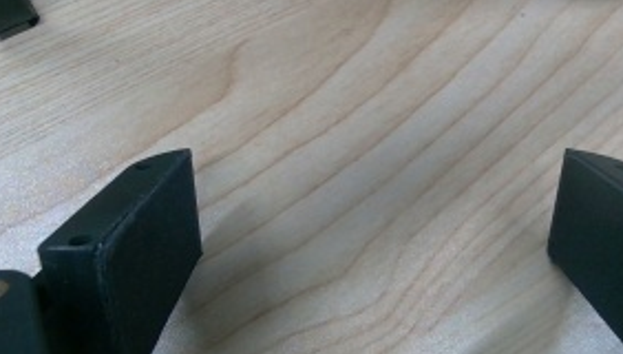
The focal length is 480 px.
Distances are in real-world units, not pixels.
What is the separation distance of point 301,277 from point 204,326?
0.028 m

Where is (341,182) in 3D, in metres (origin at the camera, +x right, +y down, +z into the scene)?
(0.009, 0.002, 0.146)

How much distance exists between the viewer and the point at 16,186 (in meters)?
0.148

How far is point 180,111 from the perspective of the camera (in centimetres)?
15.9

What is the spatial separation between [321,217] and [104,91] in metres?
0.086

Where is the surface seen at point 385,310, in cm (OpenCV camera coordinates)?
(2.0, 3.6, 12.8)

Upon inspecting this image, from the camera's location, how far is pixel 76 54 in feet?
0.563

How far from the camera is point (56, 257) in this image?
0.069 metres

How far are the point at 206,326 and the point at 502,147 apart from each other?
4.06 inches

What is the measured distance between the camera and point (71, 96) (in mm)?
163

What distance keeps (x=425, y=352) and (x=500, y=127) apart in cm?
7.6

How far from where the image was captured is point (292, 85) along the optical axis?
0.163 m

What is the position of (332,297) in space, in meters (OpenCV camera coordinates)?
(0.006, 0.033, 0.130)

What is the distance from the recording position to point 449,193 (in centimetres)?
14.3

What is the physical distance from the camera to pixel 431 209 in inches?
5.54

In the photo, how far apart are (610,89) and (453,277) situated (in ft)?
0.293

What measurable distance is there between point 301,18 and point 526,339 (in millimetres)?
129

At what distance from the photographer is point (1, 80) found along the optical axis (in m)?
0.167
